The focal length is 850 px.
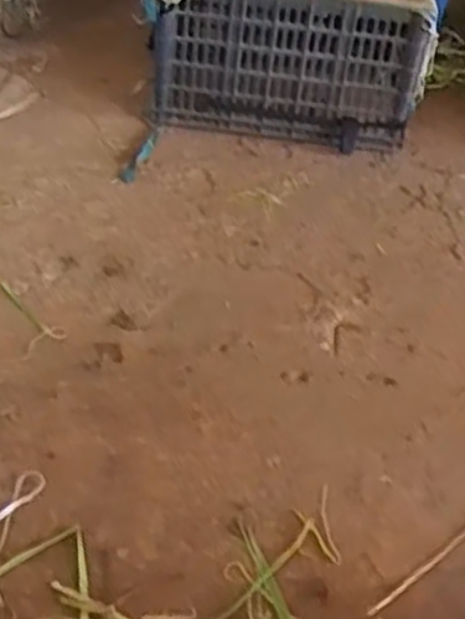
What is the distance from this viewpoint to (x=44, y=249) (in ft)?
4.339

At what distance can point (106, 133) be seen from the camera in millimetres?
1582

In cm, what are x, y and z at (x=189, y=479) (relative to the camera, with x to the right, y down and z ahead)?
(-5.1, 20.0, 103.9)

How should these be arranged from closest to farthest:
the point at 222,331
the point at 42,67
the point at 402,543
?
the point at 402,543 → the point at 222,331 → the point at 42,67

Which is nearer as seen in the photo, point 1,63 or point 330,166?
point 330,166

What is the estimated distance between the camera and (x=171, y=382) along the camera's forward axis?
45.30 inches

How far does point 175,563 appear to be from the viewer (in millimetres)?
955

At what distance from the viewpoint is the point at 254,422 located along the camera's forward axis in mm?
1106

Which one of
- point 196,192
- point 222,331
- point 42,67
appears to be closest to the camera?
point 222,331

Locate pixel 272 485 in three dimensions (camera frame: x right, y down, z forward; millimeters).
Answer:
(48, 206, 1034)

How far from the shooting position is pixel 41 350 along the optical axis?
1.163 metres

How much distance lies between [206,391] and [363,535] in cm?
28.0

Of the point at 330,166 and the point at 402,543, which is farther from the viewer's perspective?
the point at 330,166

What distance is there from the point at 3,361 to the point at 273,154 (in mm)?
690

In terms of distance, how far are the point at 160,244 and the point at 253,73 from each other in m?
0.424

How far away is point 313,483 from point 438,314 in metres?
0.387

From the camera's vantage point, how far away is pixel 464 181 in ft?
5.240

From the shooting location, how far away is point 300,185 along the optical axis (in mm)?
1520

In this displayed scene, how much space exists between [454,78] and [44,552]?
4.616 ft

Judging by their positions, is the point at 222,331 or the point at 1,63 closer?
the point at 222,331

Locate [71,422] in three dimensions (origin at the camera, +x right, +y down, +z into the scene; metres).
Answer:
(-0.200, 0.138, 1.079)

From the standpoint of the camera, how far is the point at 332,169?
5.168 feet

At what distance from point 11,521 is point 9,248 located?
482 millimetres
